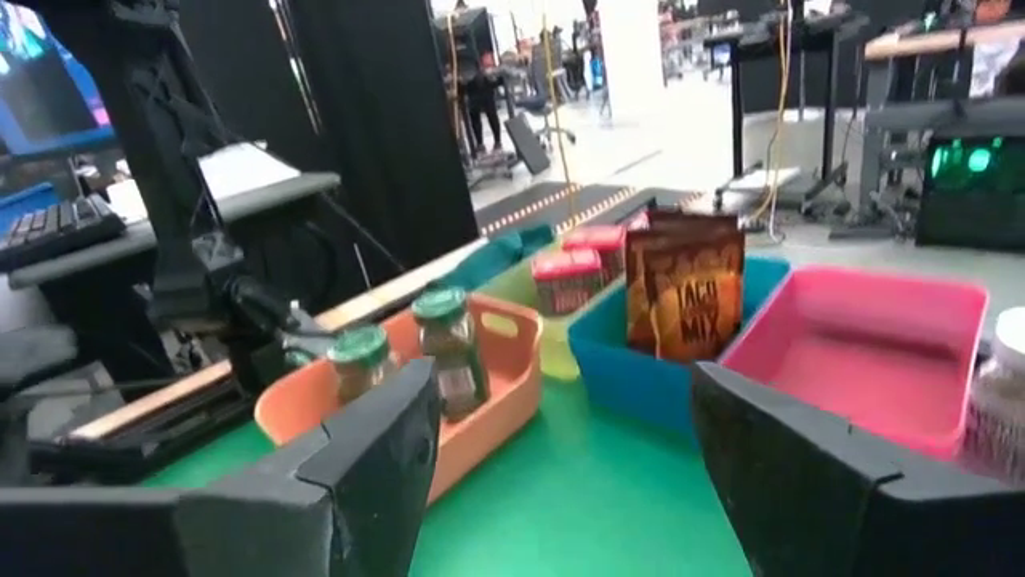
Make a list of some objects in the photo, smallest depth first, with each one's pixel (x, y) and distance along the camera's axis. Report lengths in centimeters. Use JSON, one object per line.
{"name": "glass jar with green lid", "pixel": [362, 358], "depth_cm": 36.4}
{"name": "blue plastic bin", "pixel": [617, 379], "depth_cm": 40.1}
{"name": "brown taco mix packet", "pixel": [684, 274], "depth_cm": 40.3}
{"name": "glass jar with green lid", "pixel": [447, 329], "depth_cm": 40.8}
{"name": "pink plastic bin", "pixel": [892, 356], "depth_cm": 41.5}
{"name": "orange plastic bin", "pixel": [508, 334], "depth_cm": 45.9}
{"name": "red-lidded container", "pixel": [566, 281], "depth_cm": 50.2}
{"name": "red-lidded container", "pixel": [607, 241], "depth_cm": 53.4}
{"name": "light green plastic bin", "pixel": [516, 284], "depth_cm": 56.6}
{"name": "black keyboard", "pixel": [72, 225], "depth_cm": 69.5}
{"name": "computer monitor", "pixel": [50, 103], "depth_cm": 80.1}
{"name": "computer monitor", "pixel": [471, 34], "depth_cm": 451.6}

